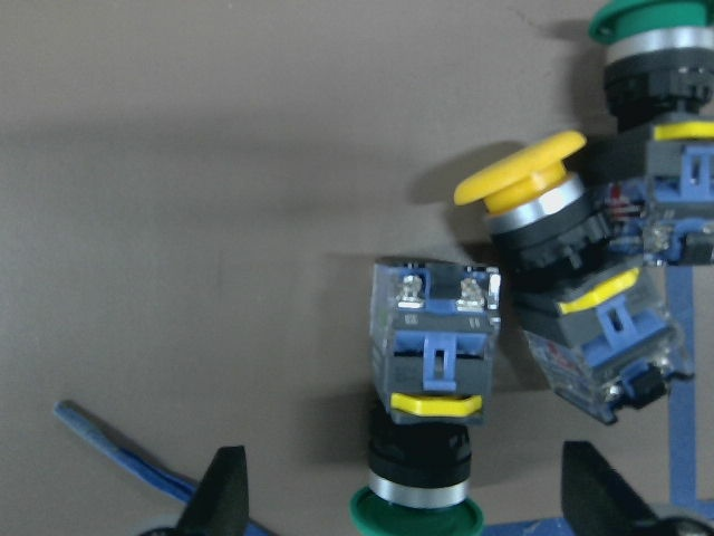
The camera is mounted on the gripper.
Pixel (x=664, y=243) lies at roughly 0.14 meters from the camera.
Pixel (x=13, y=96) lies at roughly 0.15 meters from the camera.
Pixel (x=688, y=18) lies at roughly 0.14 meters from the camera.
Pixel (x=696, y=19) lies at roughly 0.14 meters from the camera.
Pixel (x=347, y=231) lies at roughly 0.17 meters from the camera.
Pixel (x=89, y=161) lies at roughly 0.16 meters from the camera.
